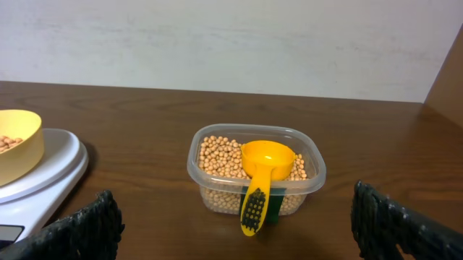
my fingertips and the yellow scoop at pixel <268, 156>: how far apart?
0.21 m in a straight line.

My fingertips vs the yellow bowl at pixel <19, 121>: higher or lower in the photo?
In the photo, the fingertips appear lower than the yellow bowl at pixel <19, 121>.

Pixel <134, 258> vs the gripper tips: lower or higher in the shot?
Pixel <134, 258> is lower in the shot.

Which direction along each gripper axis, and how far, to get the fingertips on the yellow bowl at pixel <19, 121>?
You'd move 0.28 m to the left, 0.05 m down and 0.21 m forward.

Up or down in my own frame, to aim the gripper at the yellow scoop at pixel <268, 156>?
Move down.

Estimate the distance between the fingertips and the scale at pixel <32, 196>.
Something like 0.29 m.

